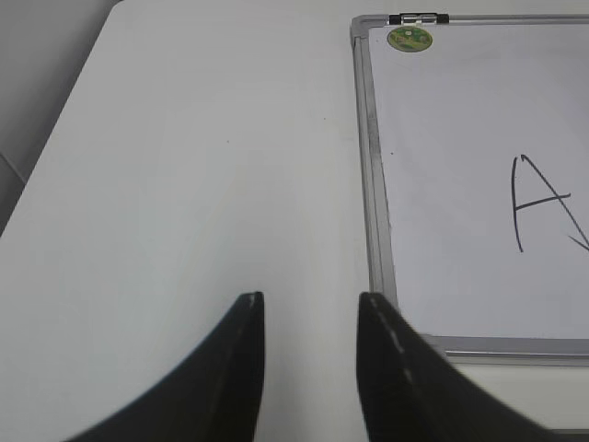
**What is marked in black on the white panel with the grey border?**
A letter A

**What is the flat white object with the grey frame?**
A whiteboard

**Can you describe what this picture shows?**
Two dark gripper fingers point over a plain white surface, with a grey-framed whiteboard marked with a hand-drawn letter lying on the right.

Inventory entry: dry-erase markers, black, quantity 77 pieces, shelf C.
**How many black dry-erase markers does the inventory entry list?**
77 pieces

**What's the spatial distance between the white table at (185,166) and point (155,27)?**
From the white table at (185,166) to point (155,27) it is 270 millimetres.

